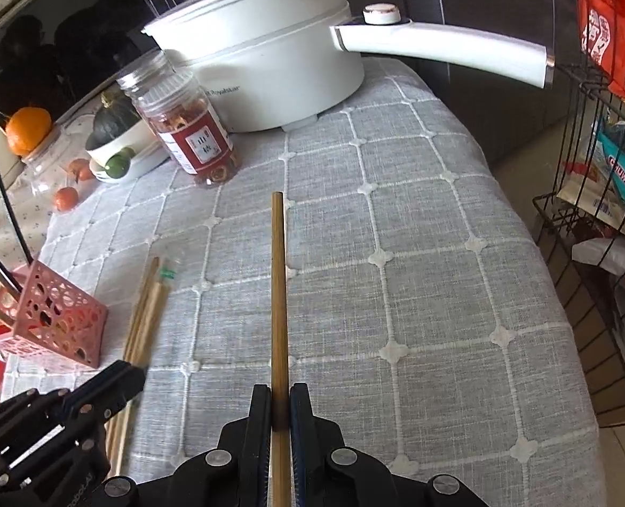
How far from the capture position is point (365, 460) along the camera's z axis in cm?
6.6

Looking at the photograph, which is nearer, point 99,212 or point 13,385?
point 13,385

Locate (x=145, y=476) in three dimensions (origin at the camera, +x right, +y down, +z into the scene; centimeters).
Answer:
(-11.5, 15.2, 16.8)

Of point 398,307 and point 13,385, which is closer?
point 398,307

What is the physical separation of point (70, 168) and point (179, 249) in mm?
320

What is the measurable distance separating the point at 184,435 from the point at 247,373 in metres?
0.063

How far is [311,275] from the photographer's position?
0.771 feet

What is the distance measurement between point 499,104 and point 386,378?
59.1 cm

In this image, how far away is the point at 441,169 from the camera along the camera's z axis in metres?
0.262

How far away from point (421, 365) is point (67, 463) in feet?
0.625

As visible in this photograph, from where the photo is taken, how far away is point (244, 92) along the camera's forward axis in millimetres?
303

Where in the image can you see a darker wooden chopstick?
[278, 282]

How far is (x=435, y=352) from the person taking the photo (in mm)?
179

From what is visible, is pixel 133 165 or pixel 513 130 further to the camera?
pixel 513 130

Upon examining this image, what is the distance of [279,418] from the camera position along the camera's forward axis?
9.9 centimetres

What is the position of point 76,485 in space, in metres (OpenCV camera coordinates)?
(-0.091, 0.086, 0.078)

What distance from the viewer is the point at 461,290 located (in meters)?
0.198

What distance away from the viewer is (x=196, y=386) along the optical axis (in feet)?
0.670
